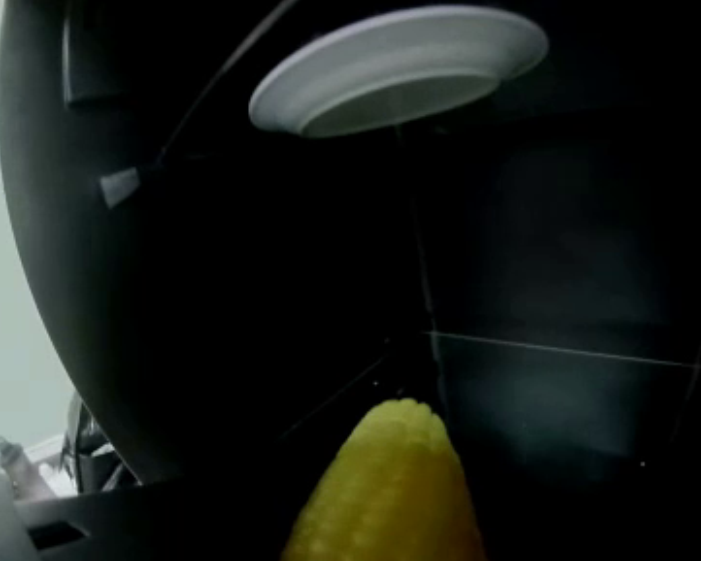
The actual distance between point (529, 327) and point (402, 55) is close to 24 cm.
The actual distance between point (140, 181) and point (571, 231) is close to 30 cm.
The actual distance between point (585, 340) and point (546, 395) is close to 7 cm.
Point (140, 181) lies at roughly 15 cm from the camera.
